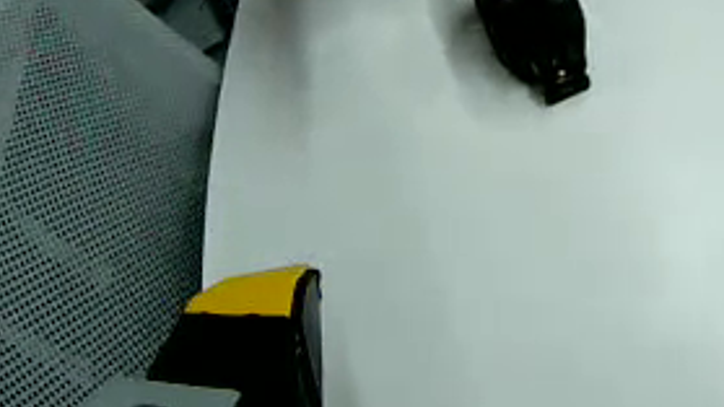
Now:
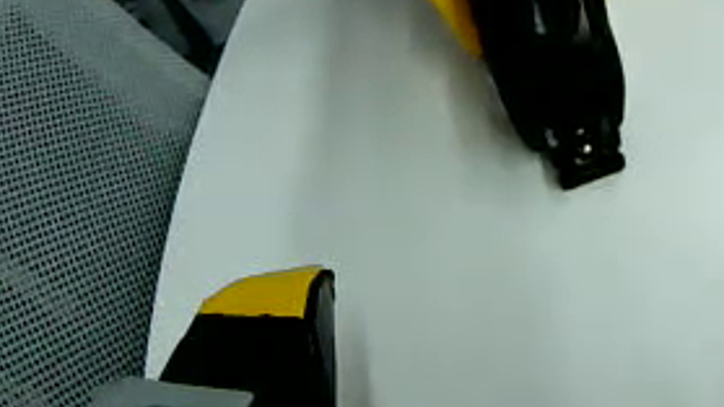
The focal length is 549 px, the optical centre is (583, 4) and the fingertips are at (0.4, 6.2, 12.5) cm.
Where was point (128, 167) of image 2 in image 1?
[159, 148]
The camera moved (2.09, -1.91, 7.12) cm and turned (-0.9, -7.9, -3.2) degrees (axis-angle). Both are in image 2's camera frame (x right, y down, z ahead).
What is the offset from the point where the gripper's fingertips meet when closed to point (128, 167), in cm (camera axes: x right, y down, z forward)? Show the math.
In image 1: (159, 148)
Lens distortion: too large to triangulate
Depth by eye ≈ 19.8 cm
Right of the camera ≈ -23.1 cm
Down from the camera ≈ 8.2 cm
Offset = (right, down, depth) - fingertips = (-23.1, 8.2, 19.8) - (0.4, 6.2, 12.5) = (-23.5, 2.0, 7.3) cm
Is that point where the fingertips would close? no
